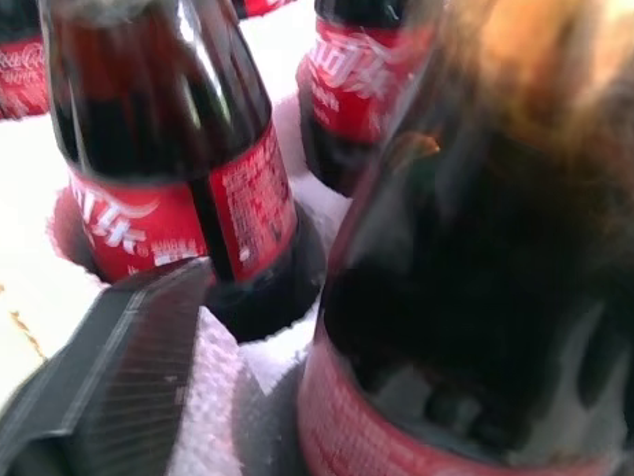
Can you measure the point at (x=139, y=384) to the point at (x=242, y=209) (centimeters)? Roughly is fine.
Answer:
about 6 centimetres
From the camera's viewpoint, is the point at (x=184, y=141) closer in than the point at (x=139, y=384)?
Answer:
no
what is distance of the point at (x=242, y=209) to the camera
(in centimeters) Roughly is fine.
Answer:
about 13 centimetres
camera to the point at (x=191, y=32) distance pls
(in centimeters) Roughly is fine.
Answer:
about 11 centimetres
